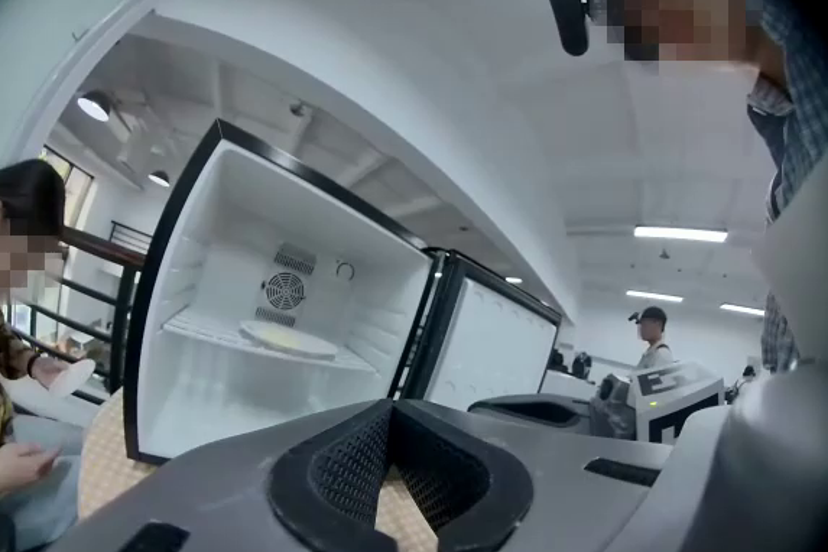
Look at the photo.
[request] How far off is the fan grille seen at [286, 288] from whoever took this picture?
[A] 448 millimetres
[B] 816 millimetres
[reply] A
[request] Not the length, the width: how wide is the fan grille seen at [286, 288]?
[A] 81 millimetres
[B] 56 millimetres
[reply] A
